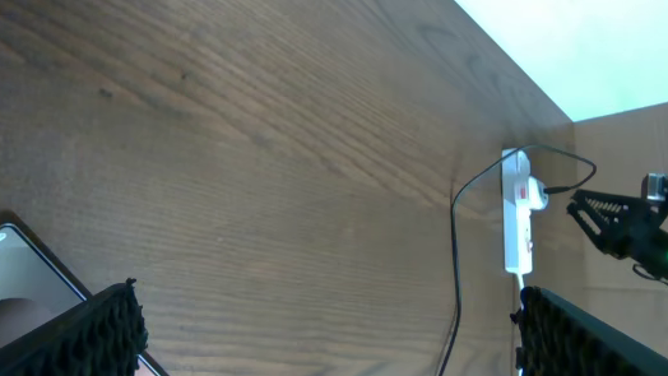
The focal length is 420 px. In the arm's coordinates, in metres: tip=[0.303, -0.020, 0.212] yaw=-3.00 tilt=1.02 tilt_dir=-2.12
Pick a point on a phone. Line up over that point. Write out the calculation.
Phone: at (8, 270)
Going straight down, the gripper lands at: (72, 284)
Offset right in the image ≈ -0.032 m
Offset up in the image ≈ 0.008 m
Image right, in the arm's axes = (cos(yaw), sin(yaw)) = (cos(-3.00), sin(-3.00)) = (-0.990, -0.141)
Image up, in the arm's axes = (-sin(yaw), cos(yaw)) = (0.141, -0.990)
Move = offset right · image right + offset up · image up = -0.032 · (-0.990, -0.141) + 0.008 · (0.141, -0.990) = (0.033, -0.003) m
New position = tip + move = (0.303, -0.020) + (0.033, -0.003) = (0.336, -0.023) m
Distance to move = √(0.033² + (-0.003)²) = 0.033 m
Lined up before moving (within 0.02 m)? 0.033 ≥ 0.02, so no
